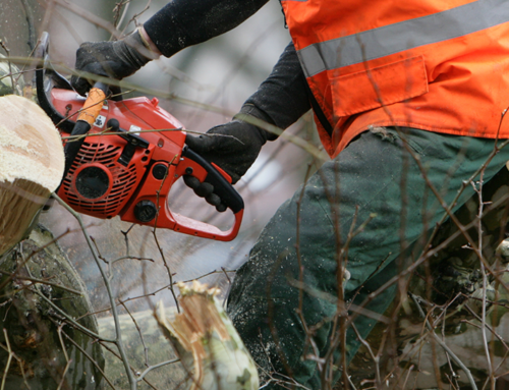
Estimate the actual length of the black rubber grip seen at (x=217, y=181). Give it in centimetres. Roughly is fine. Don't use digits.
Fifteen centimetres.

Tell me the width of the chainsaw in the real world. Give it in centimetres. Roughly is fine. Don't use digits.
Twenty-one centimetres.

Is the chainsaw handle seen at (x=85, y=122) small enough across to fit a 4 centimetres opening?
Yes.

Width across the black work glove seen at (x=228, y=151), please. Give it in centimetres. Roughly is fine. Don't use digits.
Ten centimetres.

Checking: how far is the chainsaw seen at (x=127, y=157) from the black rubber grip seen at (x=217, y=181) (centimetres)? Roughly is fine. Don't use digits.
Seventeen centimetres.

